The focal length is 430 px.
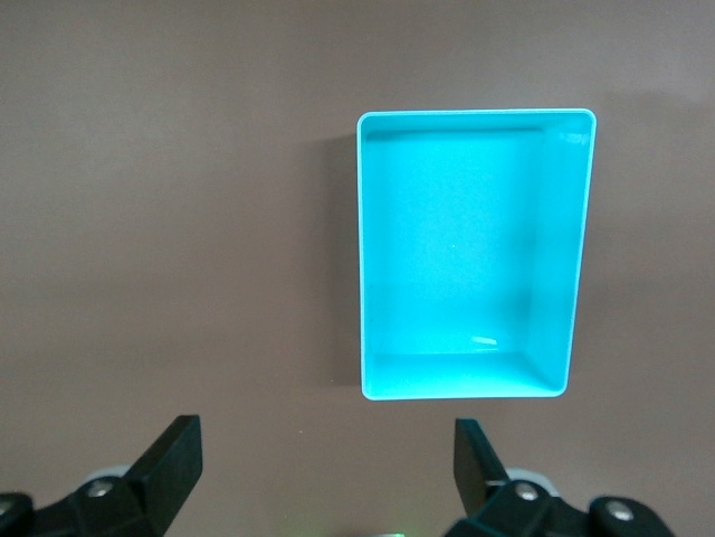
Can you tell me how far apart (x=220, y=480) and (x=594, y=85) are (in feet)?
2.44

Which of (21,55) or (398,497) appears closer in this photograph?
(21,55)

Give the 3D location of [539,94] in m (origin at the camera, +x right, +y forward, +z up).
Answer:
(0.215, 0.517, 0.212)

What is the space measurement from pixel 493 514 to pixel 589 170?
1.358 ft

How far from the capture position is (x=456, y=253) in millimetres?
562

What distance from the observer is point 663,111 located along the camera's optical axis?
0.52 m

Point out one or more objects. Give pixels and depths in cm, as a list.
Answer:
- turquoise bin (374, 252): 56.3 cm

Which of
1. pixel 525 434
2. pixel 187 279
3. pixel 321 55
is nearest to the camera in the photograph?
pixel 321 55

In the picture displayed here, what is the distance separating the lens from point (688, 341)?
59.1cm

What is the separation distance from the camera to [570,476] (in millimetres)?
642

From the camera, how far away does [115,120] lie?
1.728 feet

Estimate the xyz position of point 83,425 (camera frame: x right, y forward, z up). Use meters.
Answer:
(-0.405, 0.627, -0.227)

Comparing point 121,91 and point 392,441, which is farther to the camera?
point 392,441

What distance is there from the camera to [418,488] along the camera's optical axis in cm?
64.9

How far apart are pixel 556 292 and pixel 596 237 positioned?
121 millimetres

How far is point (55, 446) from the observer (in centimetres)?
63.6

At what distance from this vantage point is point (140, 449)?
63.5cm

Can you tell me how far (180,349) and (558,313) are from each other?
0.49 metres
